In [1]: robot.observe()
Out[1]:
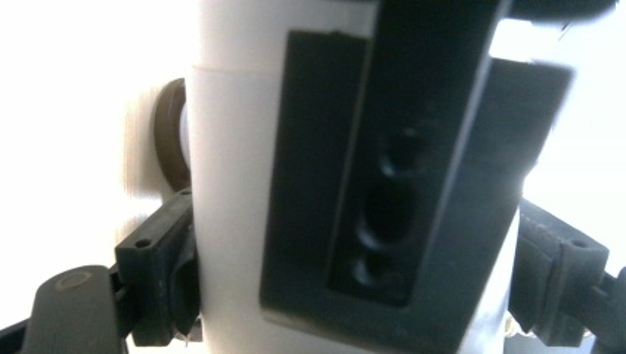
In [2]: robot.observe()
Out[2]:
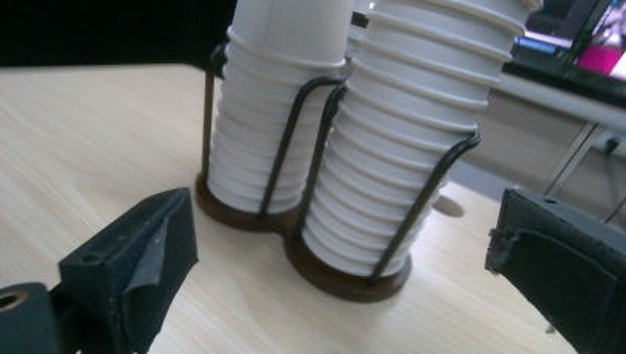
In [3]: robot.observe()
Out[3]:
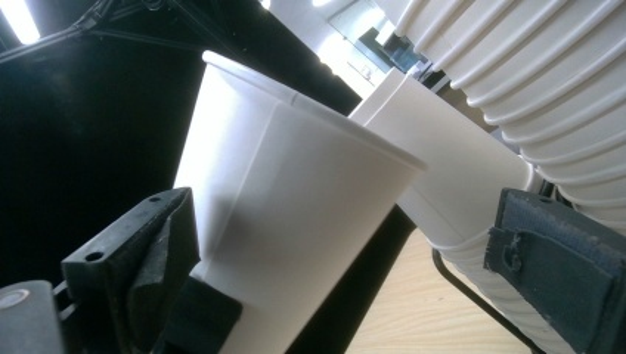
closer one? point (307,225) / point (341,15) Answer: Point (307,225).
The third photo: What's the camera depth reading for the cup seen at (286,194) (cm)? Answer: About 10 cm.
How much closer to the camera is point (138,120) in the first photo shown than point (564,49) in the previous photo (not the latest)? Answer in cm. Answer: 135 cm.
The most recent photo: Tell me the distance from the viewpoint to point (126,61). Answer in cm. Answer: About 151 cm.
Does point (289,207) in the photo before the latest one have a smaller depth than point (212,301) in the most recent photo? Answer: No.
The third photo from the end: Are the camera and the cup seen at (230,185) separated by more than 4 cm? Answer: Yes.
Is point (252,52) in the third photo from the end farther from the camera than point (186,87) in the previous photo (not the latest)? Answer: No.
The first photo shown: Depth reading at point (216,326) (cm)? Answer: About 7 cm.
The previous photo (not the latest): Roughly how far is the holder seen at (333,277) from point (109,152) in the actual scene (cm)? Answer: About 25 cm.
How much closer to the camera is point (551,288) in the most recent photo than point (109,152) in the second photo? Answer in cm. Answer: 24 cm.
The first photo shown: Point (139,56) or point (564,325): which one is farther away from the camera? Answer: Point (139,56).
